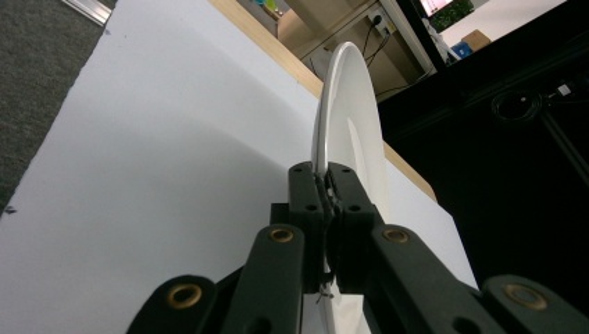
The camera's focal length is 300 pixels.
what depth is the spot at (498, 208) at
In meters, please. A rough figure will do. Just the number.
1.15

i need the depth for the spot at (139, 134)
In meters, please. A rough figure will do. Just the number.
0.18

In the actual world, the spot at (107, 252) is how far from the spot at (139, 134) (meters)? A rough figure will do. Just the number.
0.07

